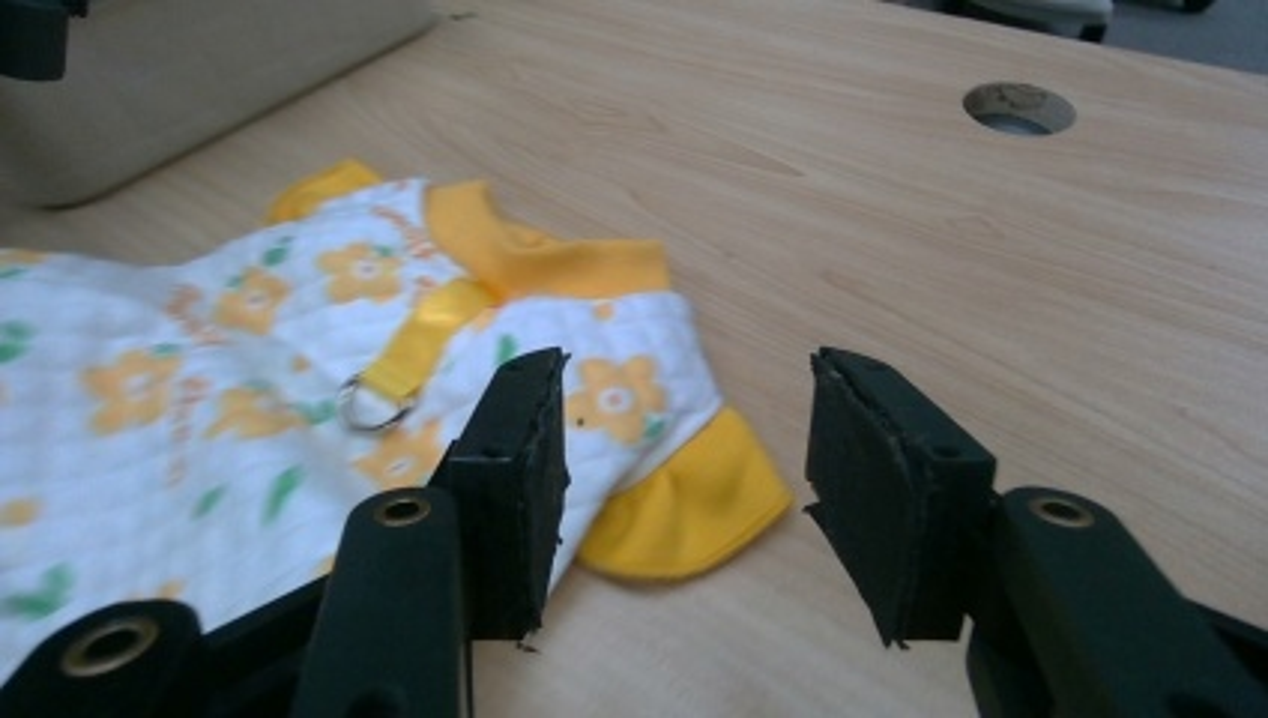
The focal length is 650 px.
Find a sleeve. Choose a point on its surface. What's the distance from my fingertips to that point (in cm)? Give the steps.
Where the fingertips would meet: pixel (684, 396), depth: about 11.2 cm
Sleeve: pixel (689, 507), depth: about 17.6 cm
Ahead = object depth - fingertip depth = 17.6 - 11.2 = 6.4 cm
Right of the fingertips: about 0.6 cm
Down from the fingertips: about 3.4 cm
Total distance = sqrt(ahead^2 + right^2 + down^2) = sqrt(6.4^2 + 0.6^2 + 3.4^2) = 7.3 cm
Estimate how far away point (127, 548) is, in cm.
17.3
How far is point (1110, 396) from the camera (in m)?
0.20
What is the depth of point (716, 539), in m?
0.17
